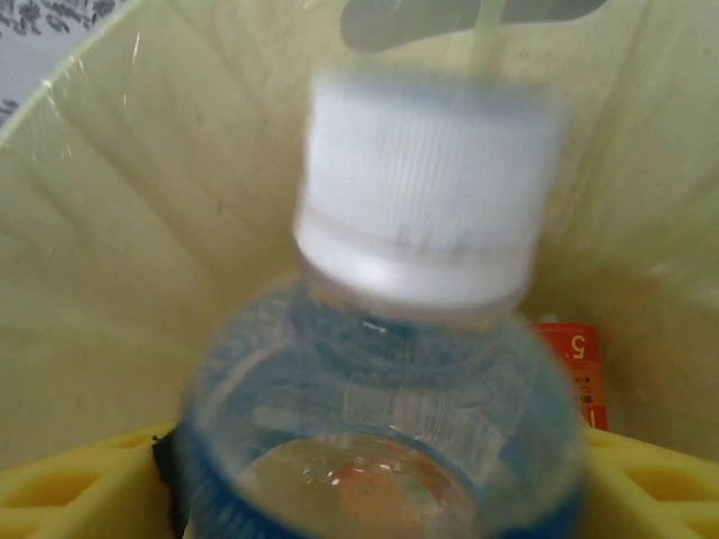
Query: Lateral offset, tool tip to the red label at pixel (575,376)?
a) right: 137mm b) left: 137mm
Result: a
Query: Straight-line distance, gripper fingertips to the bin at pixel (147,248)?
a) 57mm b) 92mm
Result: b
Query: How far to go forward till I'm level with the red label at pixel (575,376)?
a) 221mm b) 74mm c) 154mm d) 107mm
Result: c
